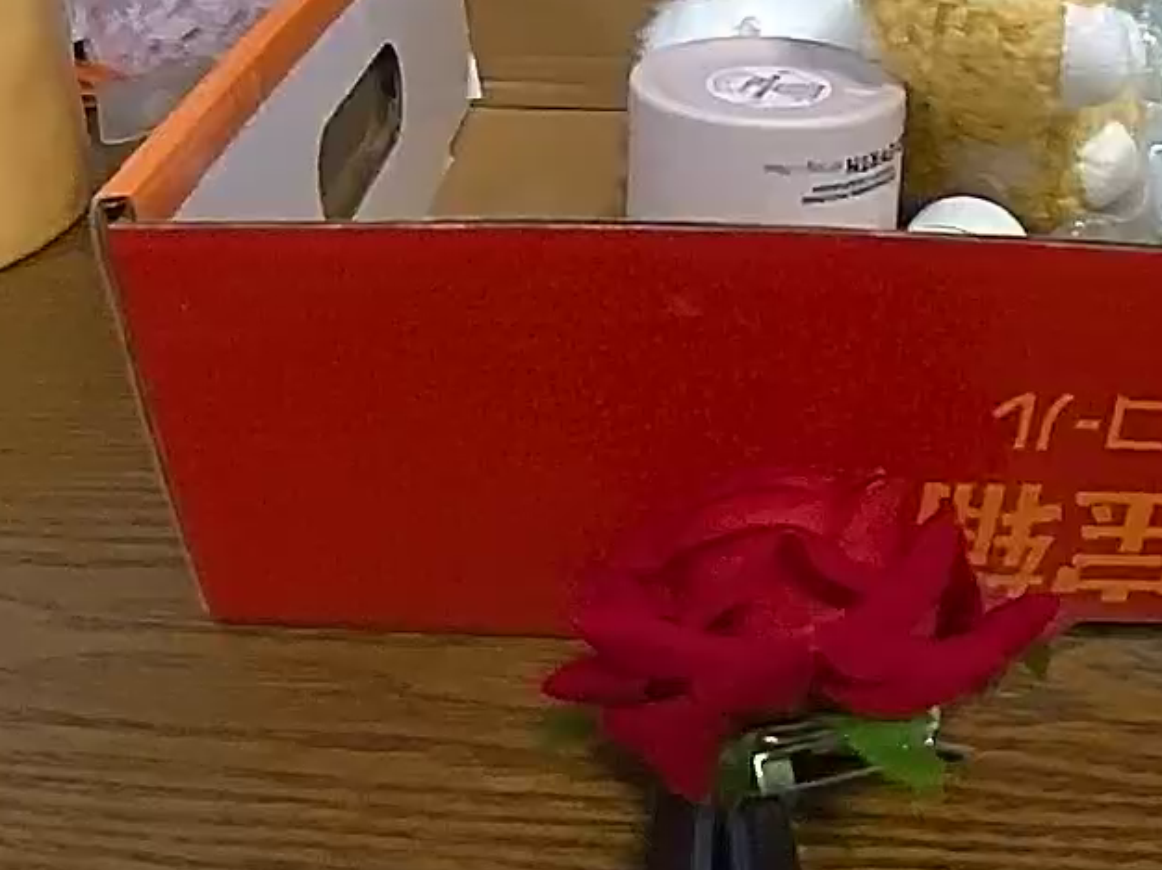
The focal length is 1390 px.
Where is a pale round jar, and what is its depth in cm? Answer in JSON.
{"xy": [763, 134], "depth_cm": 24.7}
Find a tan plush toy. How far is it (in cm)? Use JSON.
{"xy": [995, 32], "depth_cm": 24.1}
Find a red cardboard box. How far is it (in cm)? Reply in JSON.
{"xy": [921, 440], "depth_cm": 18.2}
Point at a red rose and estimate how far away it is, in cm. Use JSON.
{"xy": [791, 616], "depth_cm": 16.1}
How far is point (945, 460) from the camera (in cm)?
18.3
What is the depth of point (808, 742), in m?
0.16
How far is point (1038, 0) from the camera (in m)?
0.24
